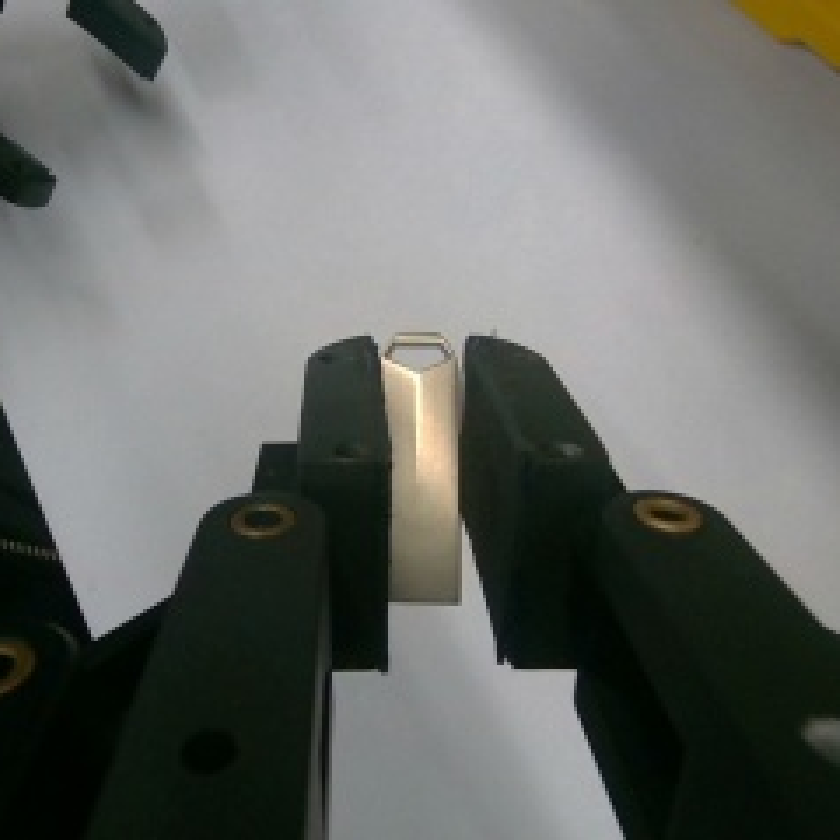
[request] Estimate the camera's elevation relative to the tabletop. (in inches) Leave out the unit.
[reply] 9.4
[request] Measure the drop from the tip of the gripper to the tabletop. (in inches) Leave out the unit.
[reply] 5.2
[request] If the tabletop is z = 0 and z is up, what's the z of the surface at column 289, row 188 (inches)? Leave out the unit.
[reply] 0.0
